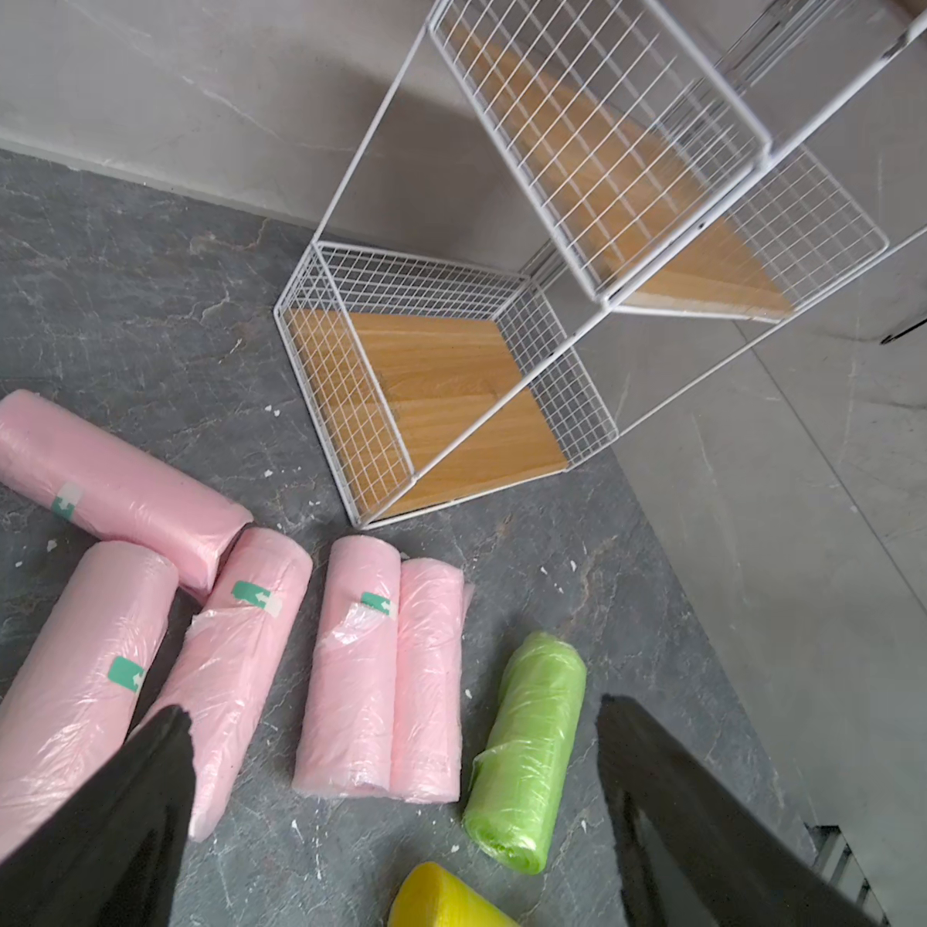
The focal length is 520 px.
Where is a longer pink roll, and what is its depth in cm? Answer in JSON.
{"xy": [227, 664], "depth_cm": 25.5}
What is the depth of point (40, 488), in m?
0.258
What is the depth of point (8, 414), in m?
0.253
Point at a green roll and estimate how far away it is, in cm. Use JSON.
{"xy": [511, 813], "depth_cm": 30.6}
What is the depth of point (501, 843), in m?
0.307
